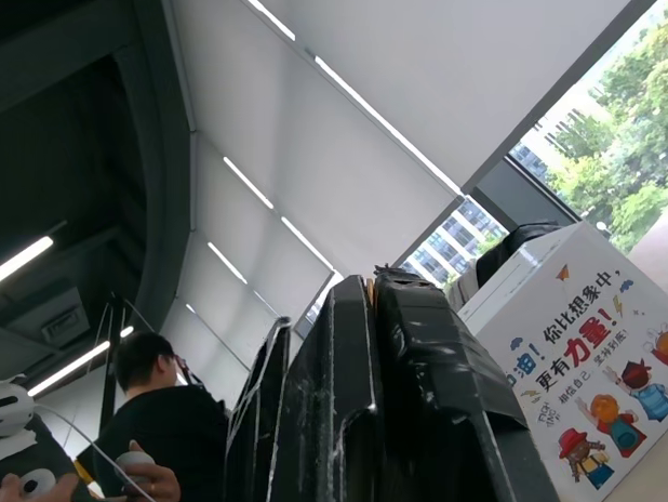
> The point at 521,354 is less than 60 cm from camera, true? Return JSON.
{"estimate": true}
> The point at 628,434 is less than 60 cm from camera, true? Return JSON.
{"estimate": true}
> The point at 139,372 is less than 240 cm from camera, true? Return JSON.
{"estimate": true}
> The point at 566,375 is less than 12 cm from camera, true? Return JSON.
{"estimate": false}
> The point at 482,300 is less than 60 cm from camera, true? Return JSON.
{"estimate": true}
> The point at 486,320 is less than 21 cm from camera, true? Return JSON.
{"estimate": false}
